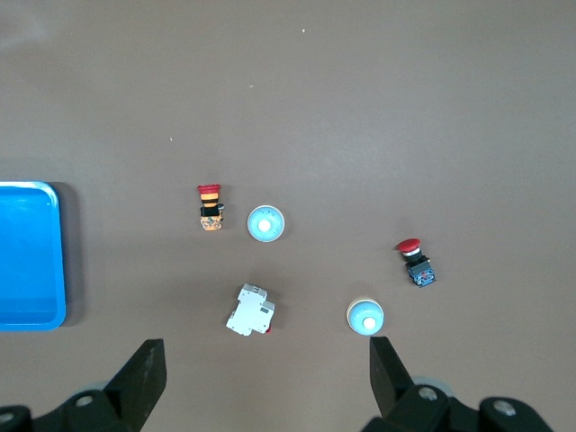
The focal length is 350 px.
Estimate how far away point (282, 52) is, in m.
0.589
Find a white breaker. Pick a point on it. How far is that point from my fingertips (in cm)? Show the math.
Where the fingertips would meet: pixel (266, 344), depth ≈ 16.4 cm
White breaker: pixel (249, 310), depth ≈ 59.3 cm
Ahead = object depth − fingertip depth = 59.3 − 16.4 = 42.9 cm
Right of the fingertips ≈ -5.7 cm
Down from the fingertips ≈ 9.9 cm
Straight-line distance = √(ahead² + right² + down²) = √(42.9² + (-5.7)² + 9.9²) = 44.4 cm
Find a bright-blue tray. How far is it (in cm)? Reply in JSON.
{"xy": [54, 262], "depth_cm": 59.9}
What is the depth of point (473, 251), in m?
0.609
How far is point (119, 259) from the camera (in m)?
0.627
